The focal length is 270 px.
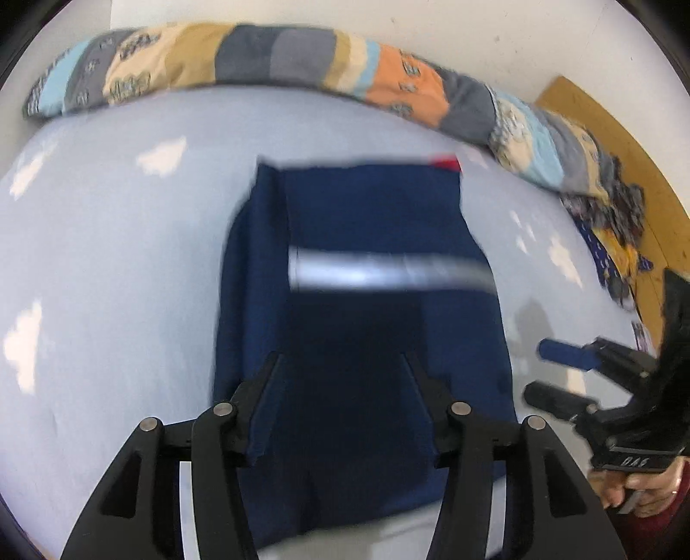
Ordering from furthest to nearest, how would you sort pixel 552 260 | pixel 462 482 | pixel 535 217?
pixel 535 217
pixel 552 260
pixel 462 482

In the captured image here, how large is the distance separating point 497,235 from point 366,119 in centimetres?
31.8

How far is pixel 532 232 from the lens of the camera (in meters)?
0.413

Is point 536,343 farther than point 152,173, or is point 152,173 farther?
point 536,343

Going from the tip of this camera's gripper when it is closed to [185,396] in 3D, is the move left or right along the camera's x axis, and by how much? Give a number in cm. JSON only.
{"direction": "left", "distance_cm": 12.2}

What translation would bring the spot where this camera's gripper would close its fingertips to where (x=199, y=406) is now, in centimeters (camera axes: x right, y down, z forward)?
(-11.0, 5.6, 3.7)

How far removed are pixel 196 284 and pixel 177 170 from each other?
0.573 ft

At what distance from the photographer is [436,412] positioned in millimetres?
74

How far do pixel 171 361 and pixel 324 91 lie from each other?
21.51 inches

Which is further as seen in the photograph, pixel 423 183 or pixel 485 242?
pixel 485 242

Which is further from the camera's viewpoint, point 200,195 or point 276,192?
point 200,195

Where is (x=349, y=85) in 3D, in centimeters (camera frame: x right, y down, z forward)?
(1.4, -40.1, 40.9)

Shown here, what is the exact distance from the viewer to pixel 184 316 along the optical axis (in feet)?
0.642

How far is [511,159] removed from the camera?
19.85 inches

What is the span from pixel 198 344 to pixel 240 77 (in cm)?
50.4

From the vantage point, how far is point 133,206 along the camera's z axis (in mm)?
225

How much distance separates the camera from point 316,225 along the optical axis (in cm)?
20.7

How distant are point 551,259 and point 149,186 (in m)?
0.663

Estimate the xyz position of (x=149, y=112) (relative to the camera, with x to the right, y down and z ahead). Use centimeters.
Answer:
(-36.1, -33.0, 31.0)

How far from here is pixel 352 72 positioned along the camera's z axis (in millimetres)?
385

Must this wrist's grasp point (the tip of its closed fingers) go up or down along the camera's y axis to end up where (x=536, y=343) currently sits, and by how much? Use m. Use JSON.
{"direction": "down", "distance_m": 0.042}

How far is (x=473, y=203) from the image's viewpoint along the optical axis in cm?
38.8

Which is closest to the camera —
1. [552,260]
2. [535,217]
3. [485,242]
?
[485,242]

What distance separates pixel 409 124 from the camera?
467 mm

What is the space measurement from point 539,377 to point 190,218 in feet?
1.522

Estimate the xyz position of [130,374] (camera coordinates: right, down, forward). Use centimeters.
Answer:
(-17.7, 7.2, 15.8)

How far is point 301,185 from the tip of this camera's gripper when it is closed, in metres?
0.161
